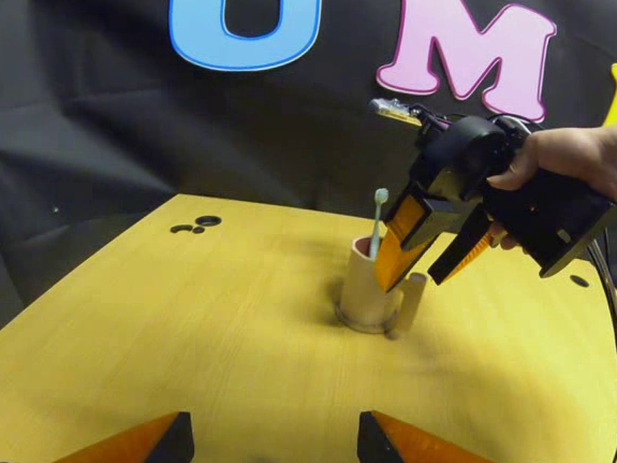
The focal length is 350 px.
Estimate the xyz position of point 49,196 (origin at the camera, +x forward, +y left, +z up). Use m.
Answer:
(0.592, 0.555, 0.107)

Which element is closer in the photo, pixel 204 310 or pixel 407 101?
pixel 204 310

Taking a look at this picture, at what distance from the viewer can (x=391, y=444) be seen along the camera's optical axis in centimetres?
11.0

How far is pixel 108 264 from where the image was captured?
18.44 inches

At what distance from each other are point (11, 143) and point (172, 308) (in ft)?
1.831

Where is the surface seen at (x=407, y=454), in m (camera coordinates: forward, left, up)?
(0.100, -0.040, -0.093)

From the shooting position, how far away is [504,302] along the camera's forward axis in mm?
469

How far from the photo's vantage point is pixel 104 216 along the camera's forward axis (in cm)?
68.7

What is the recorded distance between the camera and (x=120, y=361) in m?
0.296

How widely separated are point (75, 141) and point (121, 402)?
620 millimetres

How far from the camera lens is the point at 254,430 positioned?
9.76 inches

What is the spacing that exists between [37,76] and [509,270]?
1061 mm

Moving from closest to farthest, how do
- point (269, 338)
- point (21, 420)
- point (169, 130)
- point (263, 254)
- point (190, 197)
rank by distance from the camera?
point (21, 420) < point (269, 338) < point (263, 254) < point (169, 130) < point (190, 197)

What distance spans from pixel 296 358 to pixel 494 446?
0.238 metres

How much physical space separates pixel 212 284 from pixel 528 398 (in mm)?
439

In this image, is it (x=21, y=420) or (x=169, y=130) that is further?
(x=169, y=130)

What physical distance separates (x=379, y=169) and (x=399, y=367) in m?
0.466

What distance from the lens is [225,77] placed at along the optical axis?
0.579m

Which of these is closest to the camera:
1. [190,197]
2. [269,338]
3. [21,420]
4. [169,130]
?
[21,420]

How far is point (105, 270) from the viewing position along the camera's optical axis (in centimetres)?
45.2

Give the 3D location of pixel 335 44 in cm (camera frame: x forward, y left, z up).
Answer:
(53.4, -5.5, 38.2)

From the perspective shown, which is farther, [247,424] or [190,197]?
[190,197]

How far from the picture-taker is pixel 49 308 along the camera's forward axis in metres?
0.346
